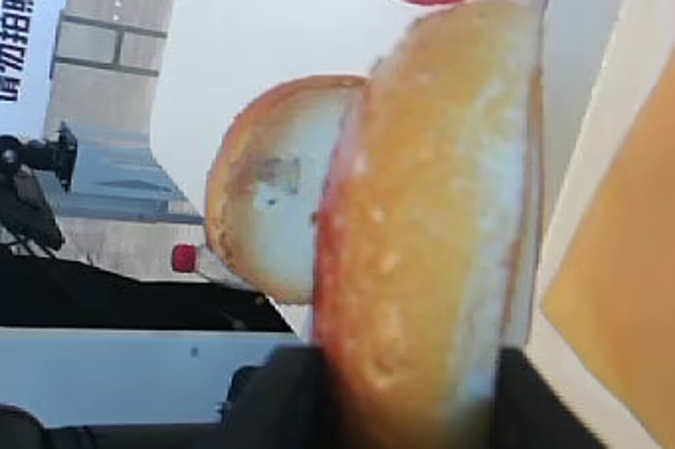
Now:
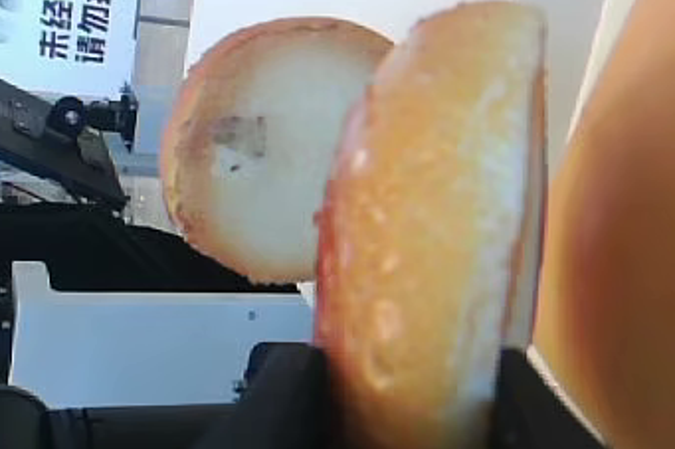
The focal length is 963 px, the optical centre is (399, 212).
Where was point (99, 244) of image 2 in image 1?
[34, 281]
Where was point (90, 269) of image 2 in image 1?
[28, 306]
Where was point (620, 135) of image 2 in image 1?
[647, 178]
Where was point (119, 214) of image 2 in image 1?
[55, 252]
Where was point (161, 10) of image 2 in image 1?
[79, 52]
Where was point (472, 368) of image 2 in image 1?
moved
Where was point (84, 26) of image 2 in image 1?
out of view
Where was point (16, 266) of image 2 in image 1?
out of view
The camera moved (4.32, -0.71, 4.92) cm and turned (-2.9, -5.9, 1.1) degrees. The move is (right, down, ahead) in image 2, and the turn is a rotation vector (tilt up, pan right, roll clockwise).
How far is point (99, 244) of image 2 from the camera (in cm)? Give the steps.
Match in image 1: (34, 281)
Lens distortion: small
Without the rotation = (34, 281) rotated by (2.9, 5.9, -1.1) degrees = (145, 236)
Parallax in x = 145 − 99 = 46 px
Pixels from centre = 145 − 399 = -254 px
Depth = (focal length × move right − pixels from centre × move ahead) / parallax = (963 × 4.32 − (-254) × 4.92) / 46 = (4160.16 − (-1249.68)) / 46 = 5409.84 / 46 = 117.6 cm
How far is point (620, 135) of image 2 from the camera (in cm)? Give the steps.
Match in image 1: (647, 178)
Lens distortion: small
Without the rotation = (647, 178) rotated by (2.9, 5.9, -1.1) degrees = (756, 121)
Parallax in x = 756 − 620 = 136 px
Pixels from centre = 756 − 399 = 357 px
Depth = (focal length × move right − pixels from centre × move ahead) / parallax = (963 × 4.32 − 357 × 4.92) / 136 = (4160.16 − 1756.44) / 136 = 2403.72 / 136 = 17.7 cm
